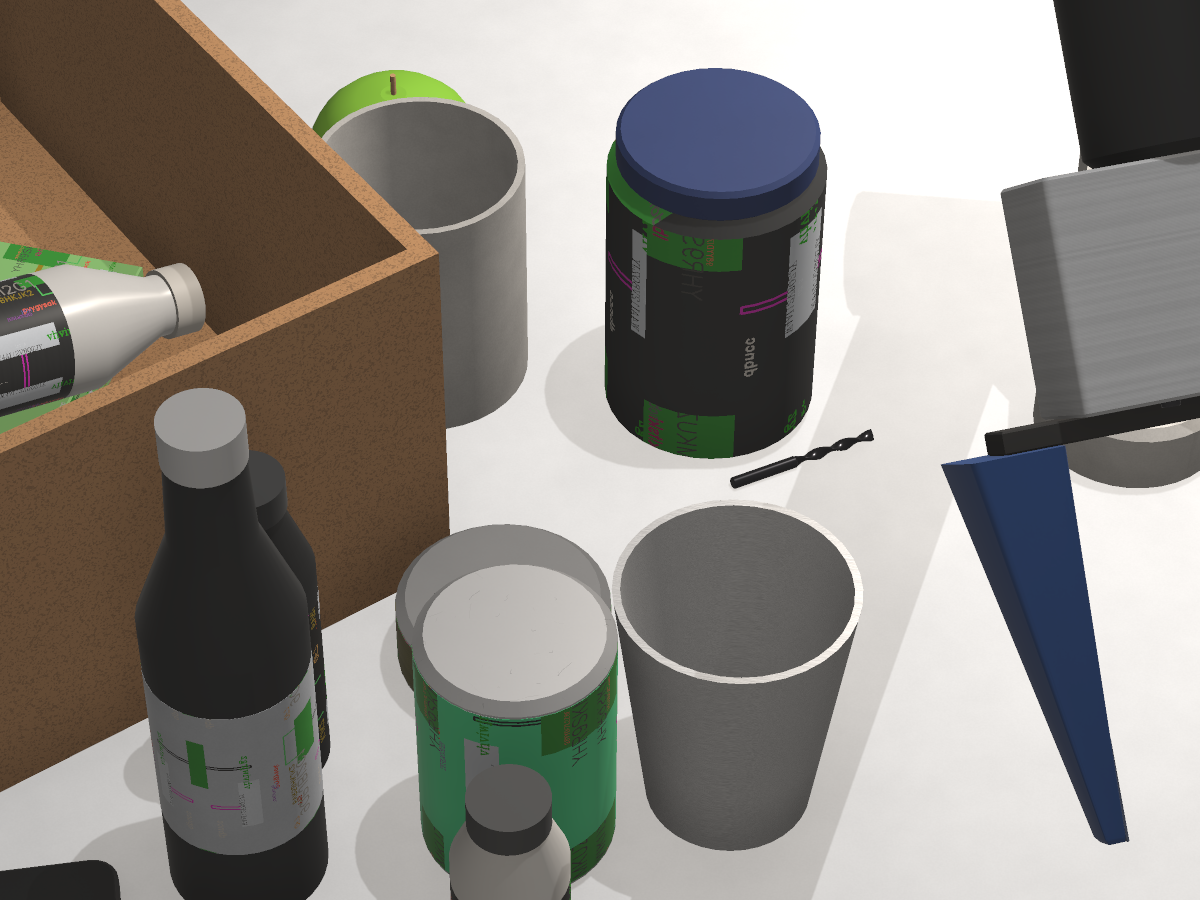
The cup at pixel 739,624 appears at a camera distance of 4.1 feet.
The z-distance from the camera to the spot at 1054,703 is 2.7 feet.
Looking through the camera, the spot at 751,243 is about 4.3 feet away.
Seen from the camera, the can at pixel 518,700 lies at a depth of 3.8 feet.
Relative to the camera, the spot at 472,165 sits at a depth of 4.6 feet.
The cup at pixel 739,624 and the can at pixel 518,700 are 0.4 feet apart.
The estimated depth of the spot at 897,549 from the camera is 4.5 feet.
The jar at pixel 713,262 sits 4.3 feet from the camera.
